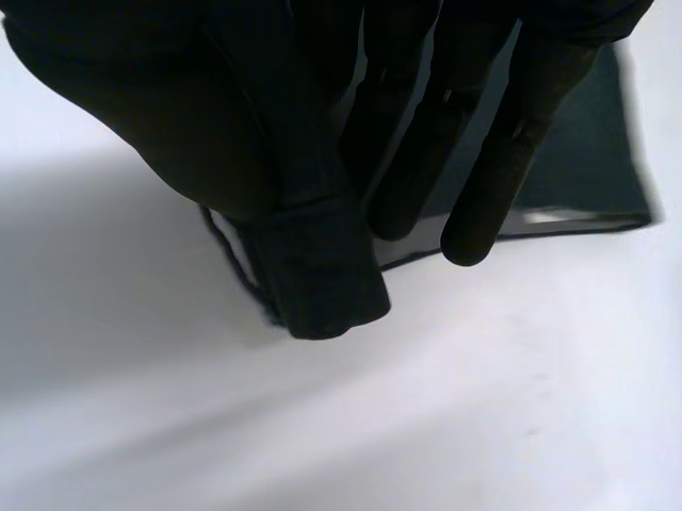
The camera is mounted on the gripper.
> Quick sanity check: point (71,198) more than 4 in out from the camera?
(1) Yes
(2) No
1
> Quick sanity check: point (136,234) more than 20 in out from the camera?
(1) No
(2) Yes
1
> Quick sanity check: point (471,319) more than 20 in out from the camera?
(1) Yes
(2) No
2
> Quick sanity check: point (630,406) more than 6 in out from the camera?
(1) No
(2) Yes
2
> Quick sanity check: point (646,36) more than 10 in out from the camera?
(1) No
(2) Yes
2
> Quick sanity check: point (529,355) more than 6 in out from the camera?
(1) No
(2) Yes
2
